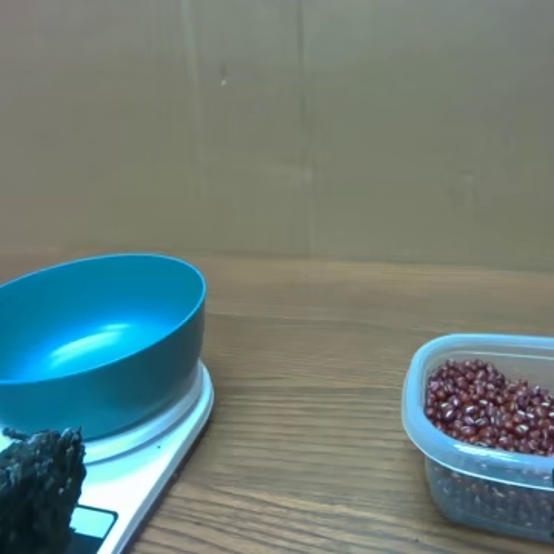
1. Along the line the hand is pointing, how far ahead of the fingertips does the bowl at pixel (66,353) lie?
25.4 cm
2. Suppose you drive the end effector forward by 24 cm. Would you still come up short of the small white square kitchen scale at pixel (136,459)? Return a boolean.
false
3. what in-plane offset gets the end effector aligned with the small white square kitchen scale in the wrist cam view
left: 12.3 cm, then down: 16.7 cm
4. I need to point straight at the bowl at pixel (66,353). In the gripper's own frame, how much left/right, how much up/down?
left: 20.6 cm, then down: 14.5 cm
